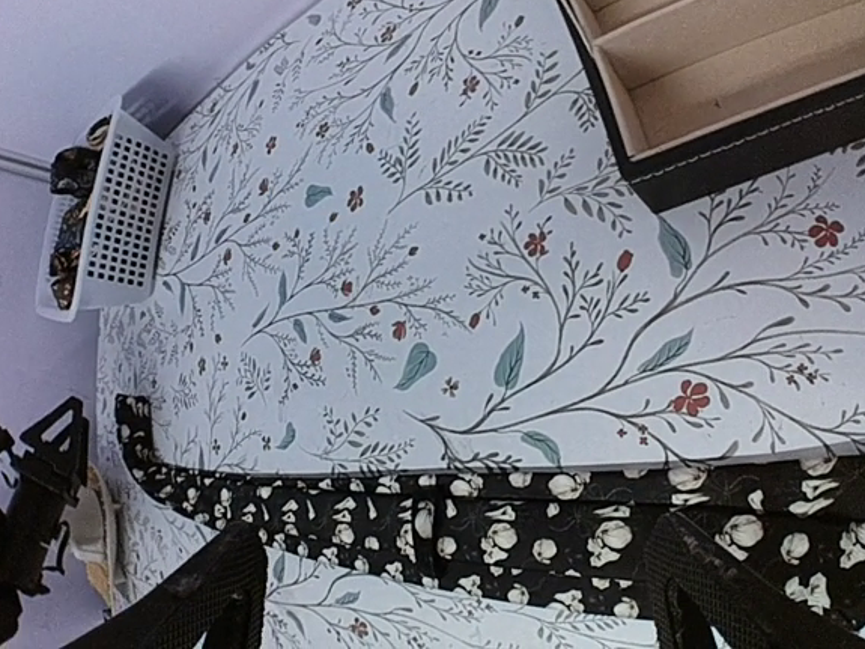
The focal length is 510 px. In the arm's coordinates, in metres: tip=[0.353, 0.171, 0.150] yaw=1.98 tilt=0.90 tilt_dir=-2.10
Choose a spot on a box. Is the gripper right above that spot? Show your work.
Box: pixel (745, 50)
Going straight down, the gripper lands at: (645, 466)
Gap right in the image ≈ 0.076 m
Gap up in the image ≈ 0.178 m
Image right, in the arm's axes = (cos(yaw), sin(yaw)) = (cos(1.98), sin(1.98)) = (-0.398, 0.917)
Image up, in the arm's axes = (-sin(yaw), cos(yaw)) = (-0.917, -0.398)
Move = gap right * image right + gap up * image up = 0.076 * (-0.398, 0.917) + 0.178 * (-0.917, -0.398) = (-0.193, -0.001) m
Goal = tip + move = (0.353, 0.171) + (-0.193, -0.001) = (0.160, 0.170) m
Length of the move = sqrt((-0.193)^2 + (-0.001)^2) = 0.193 m
Lined up (within 0.02 m)? 0.193 >= 0.02, so no
